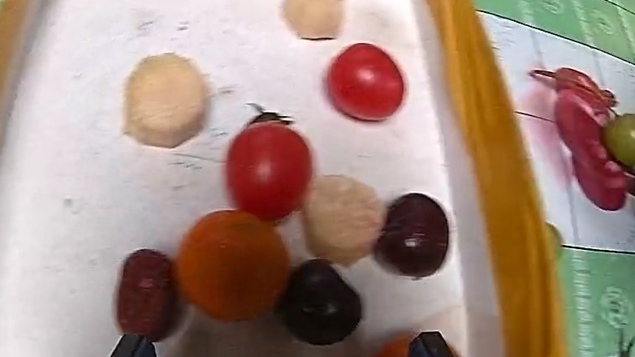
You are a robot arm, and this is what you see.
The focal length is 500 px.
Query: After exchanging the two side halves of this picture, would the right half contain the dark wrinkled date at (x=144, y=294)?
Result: Yes
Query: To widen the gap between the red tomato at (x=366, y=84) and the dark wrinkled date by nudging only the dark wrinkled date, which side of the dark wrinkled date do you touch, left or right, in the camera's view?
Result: Right
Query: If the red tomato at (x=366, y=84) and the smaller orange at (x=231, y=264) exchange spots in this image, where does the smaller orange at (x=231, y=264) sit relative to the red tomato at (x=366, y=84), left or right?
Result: Right
